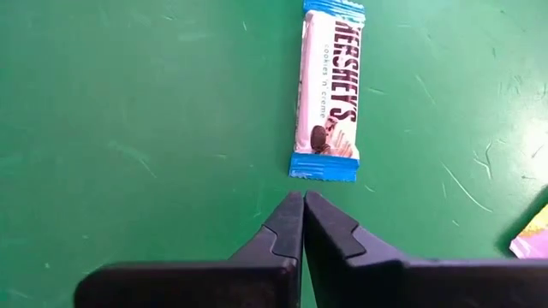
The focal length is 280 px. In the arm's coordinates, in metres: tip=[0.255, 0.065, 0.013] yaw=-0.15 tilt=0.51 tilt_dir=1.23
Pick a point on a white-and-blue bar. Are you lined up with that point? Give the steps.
White-and-blue bar: pixel (328, 92)
Spot straight below the gripper: (295, 199)
Offset right in the image ≈ 0.014 m
Offset up in the image ≈ 0.051 m
Image right, in the arm's axes = (cos(yaw), sin(yaw)) = (cos(-0.15), sin(-0.15)) = (0.989, -0.149)
Image up, in the arm's axes = (-sin(yaw), cos(yaw)) = (0.149, 0.989)
Move = offset right × image right + offset up × image up = 0.014 × (0.989, -0.149) + 0.051 × (0.149, 0.989) = (0.021, 0.048) m
New position = tip + move = (0.255, 0.065) + (0.021, 0.048) = (0.276, 0.113) m
Distance to move = √(0.021² + 0.048²) = 0.052 m
Lined up (within 0.02 m)? 0.052 ≥ 0.02, so no
